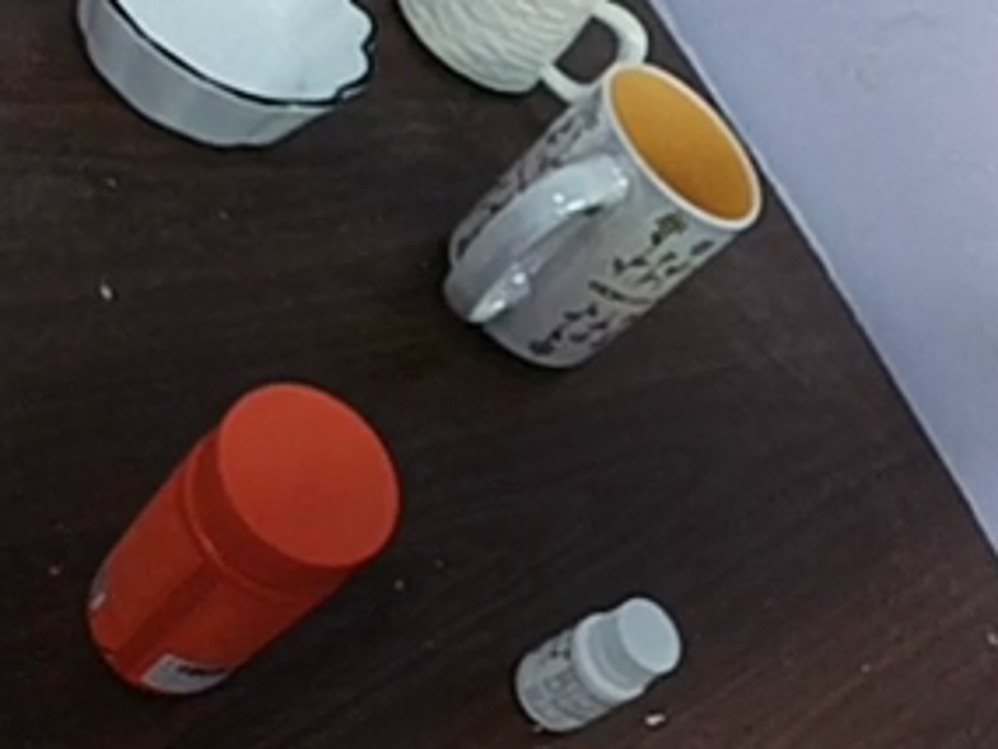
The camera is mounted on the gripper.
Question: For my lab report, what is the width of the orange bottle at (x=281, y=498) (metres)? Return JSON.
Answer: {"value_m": 0.049}

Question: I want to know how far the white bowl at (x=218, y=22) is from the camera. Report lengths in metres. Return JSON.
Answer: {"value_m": 0.506}

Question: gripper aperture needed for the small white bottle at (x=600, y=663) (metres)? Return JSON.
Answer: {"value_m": 0.034}

